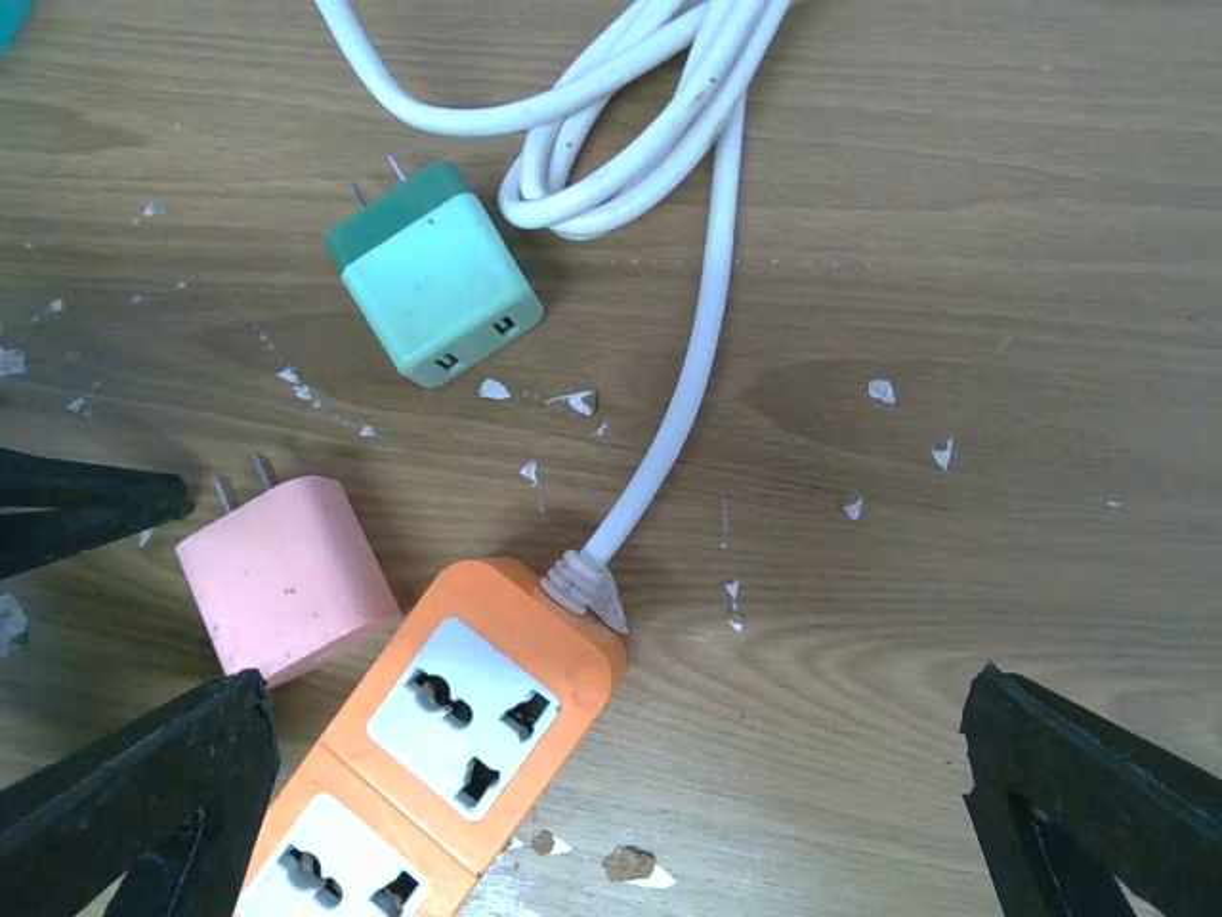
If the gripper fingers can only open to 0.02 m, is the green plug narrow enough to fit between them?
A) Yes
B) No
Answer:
B
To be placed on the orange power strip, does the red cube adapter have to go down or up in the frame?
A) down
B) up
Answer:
A
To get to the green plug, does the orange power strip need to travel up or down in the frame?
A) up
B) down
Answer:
A
